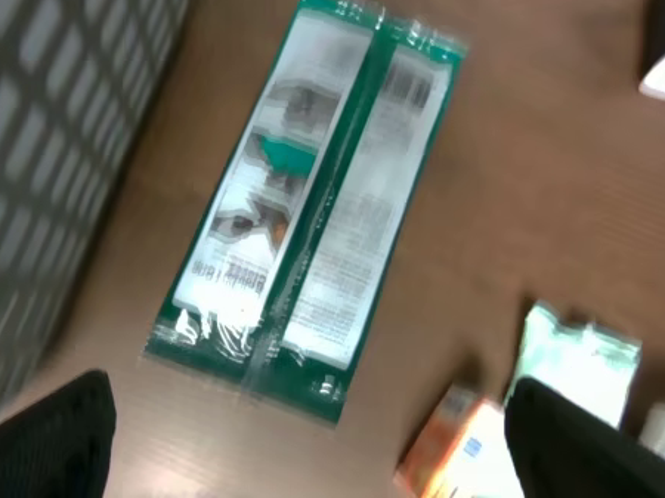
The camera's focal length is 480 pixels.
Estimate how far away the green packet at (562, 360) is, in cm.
31.6
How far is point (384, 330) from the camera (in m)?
0.348
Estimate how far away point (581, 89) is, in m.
0.397
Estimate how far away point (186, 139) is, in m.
0.359
